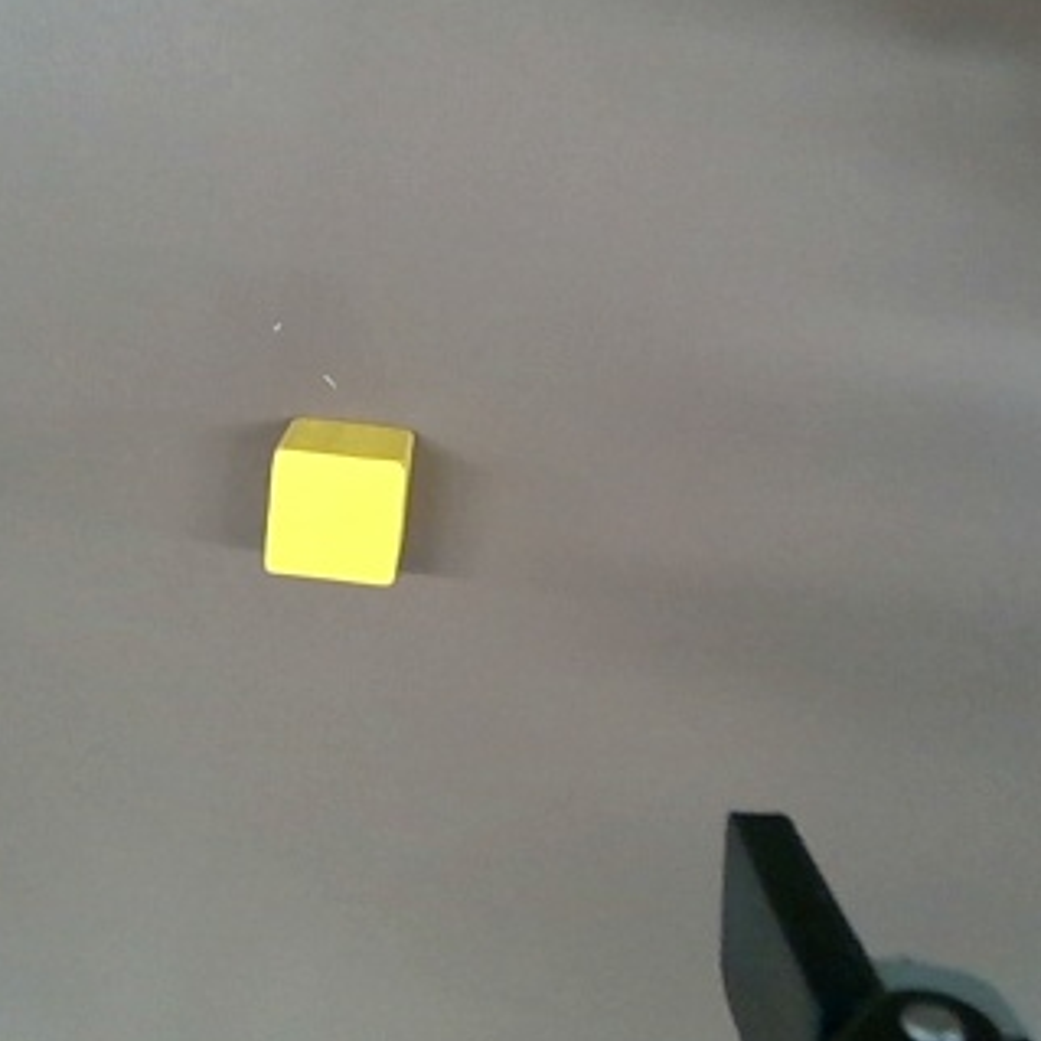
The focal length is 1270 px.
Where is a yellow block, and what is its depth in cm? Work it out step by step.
Location: (344, 474)
Opposite edges: (328, 580), (347, 421)
Span in pixels = sqrt((347 - 328)^2 + (580 - 421)^2) = 160 px
Actual span: about 6.3 cm
Depth = focal length * actual span / span in pixels = 1270 * 6.3 / 160 = 50.0 cm
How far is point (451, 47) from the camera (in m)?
0.481
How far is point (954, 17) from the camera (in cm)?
47.1
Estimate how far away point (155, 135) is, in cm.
49.2
